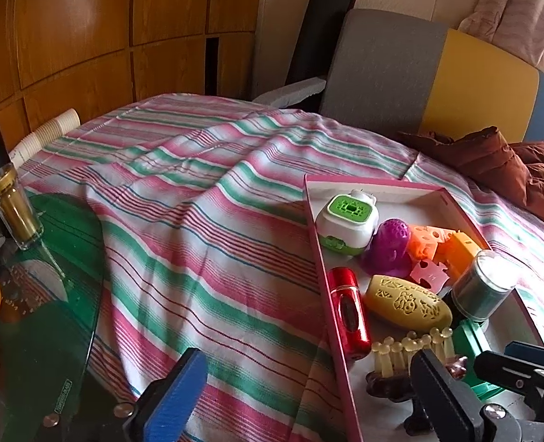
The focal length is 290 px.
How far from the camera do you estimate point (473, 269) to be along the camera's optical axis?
0.172 meters

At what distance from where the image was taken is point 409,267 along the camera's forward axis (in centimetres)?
23.6

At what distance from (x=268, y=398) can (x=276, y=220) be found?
0.182 metres

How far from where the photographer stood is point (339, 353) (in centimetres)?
15.4

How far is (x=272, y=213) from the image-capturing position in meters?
0.309

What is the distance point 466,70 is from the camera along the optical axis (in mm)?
713

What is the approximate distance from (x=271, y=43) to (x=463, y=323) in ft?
4.791

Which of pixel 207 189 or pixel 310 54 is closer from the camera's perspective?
pixel 207 189

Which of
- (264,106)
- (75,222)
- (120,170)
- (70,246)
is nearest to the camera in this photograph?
(70,246)

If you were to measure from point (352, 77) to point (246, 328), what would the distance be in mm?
1013

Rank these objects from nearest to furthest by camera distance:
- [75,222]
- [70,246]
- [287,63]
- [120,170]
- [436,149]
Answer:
[70,246]
[75,222]
[120,170]
[436,149]
[287,63]

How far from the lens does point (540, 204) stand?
0.353 m

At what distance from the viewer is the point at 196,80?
1.056 metres

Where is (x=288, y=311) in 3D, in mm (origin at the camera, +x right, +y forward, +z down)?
(12, 211, 69)

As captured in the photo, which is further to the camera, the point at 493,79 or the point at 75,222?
the point at 493,79

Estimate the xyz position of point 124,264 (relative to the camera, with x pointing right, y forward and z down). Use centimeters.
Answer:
(-13.1, 22.7, 3.3)

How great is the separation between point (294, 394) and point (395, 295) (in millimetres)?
101

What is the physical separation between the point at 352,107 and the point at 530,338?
987 mm

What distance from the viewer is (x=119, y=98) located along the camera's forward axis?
2.536 feet

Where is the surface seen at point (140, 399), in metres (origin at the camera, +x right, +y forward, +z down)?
(-0.045, 0.072, 0.054)

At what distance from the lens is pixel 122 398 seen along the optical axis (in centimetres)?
15.4

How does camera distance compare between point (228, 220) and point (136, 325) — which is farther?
point (228, 220)

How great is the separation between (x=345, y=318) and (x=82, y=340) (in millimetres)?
213
